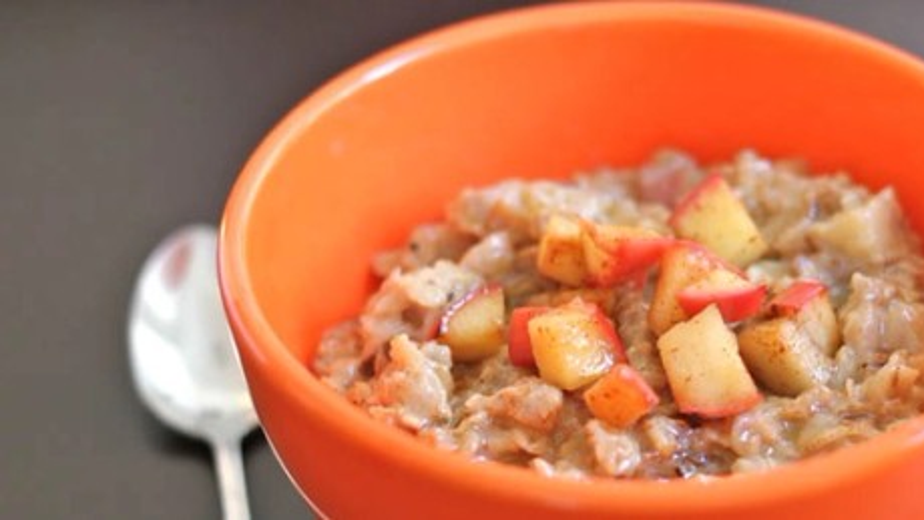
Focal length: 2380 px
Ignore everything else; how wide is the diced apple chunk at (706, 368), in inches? Roughly 0.7 inches
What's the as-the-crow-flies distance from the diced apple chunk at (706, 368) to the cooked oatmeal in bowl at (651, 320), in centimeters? Roughly 2.4 centimeters
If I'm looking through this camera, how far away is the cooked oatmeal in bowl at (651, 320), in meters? Roughly 0.409 meters
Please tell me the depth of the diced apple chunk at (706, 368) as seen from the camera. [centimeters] Roughly 38.8 centimeters
